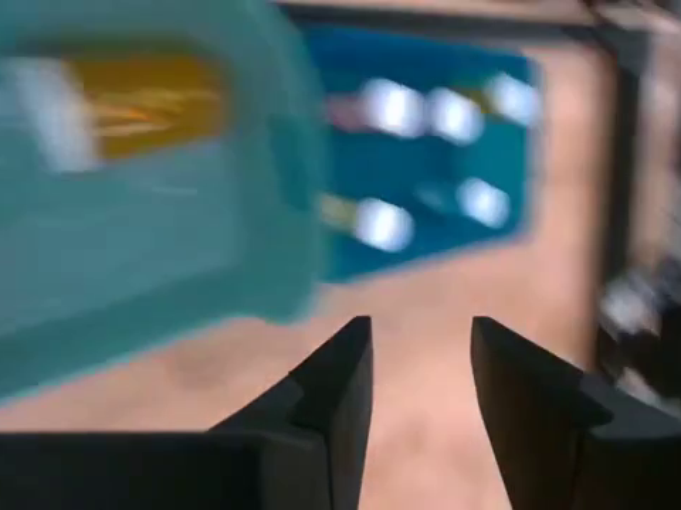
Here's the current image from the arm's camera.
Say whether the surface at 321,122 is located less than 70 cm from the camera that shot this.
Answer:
Yes.
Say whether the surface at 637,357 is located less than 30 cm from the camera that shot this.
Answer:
No.
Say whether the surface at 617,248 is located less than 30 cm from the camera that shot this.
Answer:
No.
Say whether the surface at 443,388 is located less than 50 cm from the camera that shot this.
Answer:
Yes.
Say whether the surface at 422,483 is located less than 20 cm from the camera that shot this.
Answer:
No.
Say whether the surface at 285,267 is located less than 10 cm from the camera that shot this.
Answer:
No.
